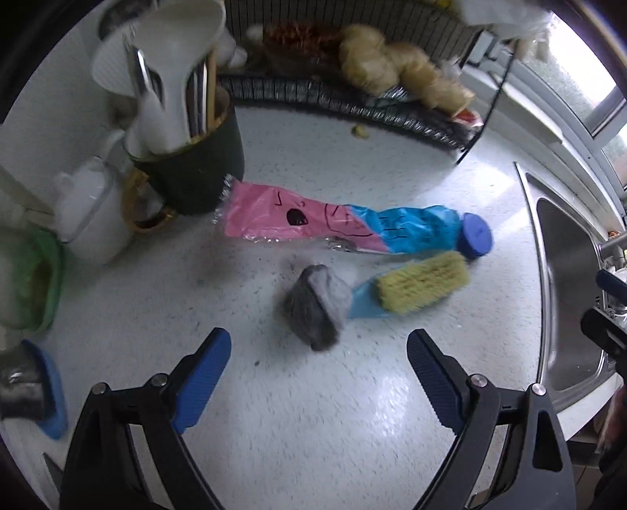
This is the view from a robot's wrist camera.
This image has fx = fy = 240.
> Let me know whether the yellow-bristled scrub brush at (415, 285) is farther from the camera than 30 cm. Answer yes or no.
No.
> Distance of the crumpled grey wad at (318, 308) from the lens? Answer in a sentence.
I'd say 15 cm.
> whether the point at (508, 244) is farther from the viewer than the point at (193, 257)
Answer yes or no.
Yes.
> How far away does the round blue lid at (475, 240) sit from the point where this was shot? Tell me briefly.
20 cm, roughly.
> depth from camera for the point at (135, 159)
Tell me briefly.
About 11 cm.
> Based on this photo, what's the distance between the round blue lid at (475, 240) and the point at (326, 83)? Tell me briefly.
Estimated: 22 cm.
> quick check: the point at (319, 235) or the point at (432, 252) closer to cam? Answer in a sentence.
It looks like the point at (319, 235) is nearer.
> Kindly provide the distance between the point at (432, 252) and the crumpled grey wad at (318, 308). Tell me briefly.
Just about 12 cm.
